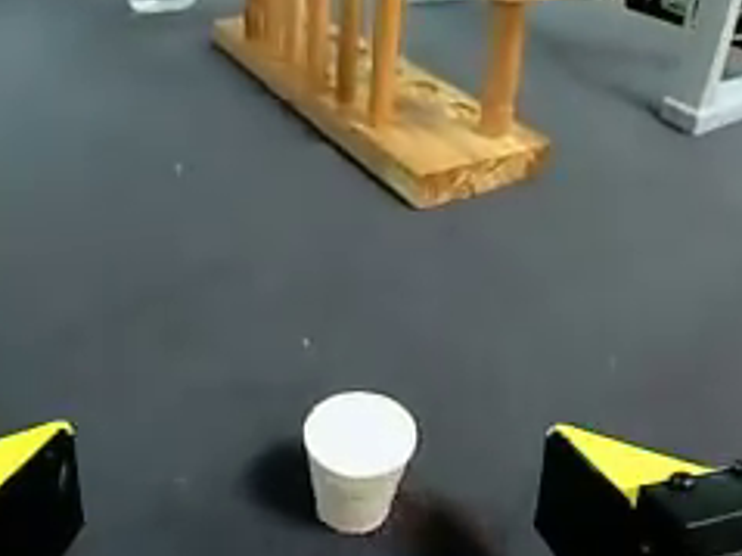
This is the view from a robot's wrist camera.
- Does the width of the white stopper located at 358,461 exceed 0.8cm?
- yes
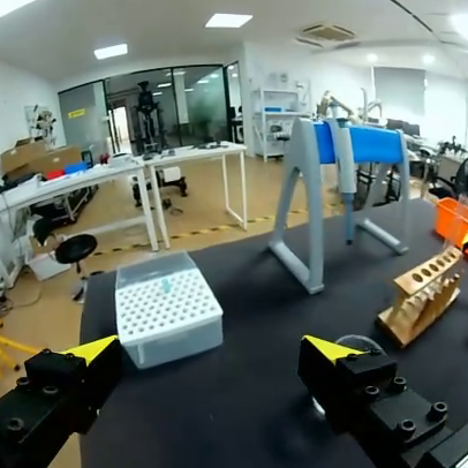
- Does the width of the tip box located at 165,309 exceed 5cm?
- yes
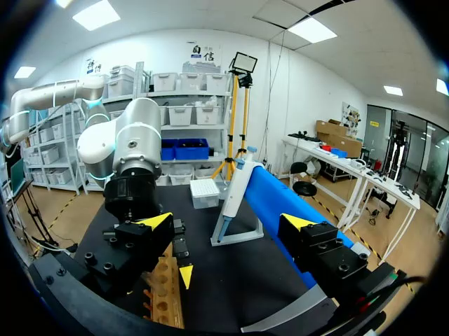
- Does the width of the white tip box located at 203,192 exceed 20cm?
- no
